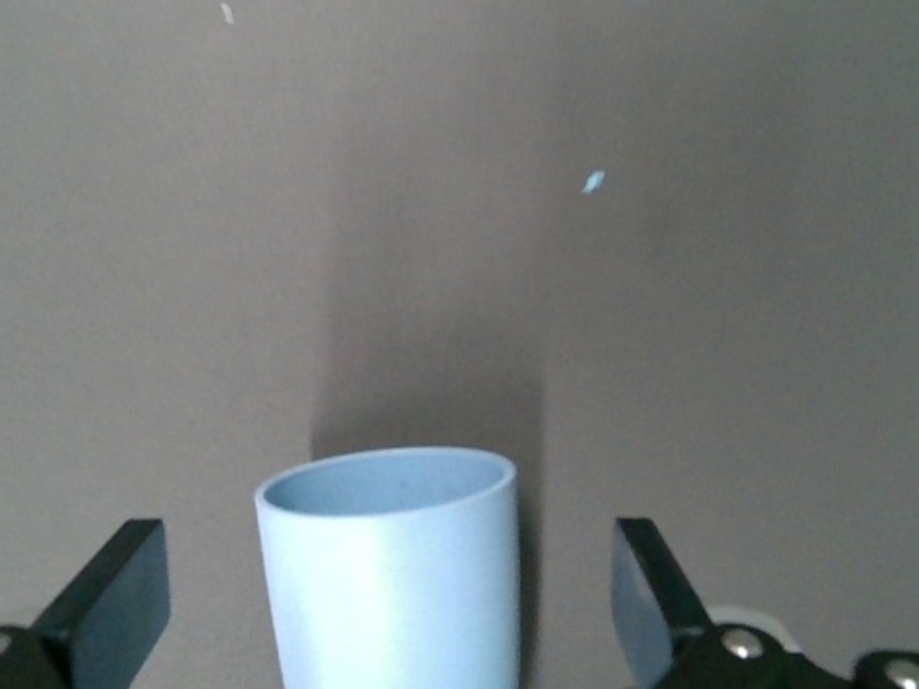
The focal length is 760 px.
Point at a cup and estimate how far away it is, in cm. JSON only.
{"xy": [391, 544], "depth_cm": 20.3}
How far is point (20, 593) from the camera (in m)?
0.256
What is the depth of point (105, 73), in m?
0.281
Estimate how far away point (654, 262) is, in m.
0.282
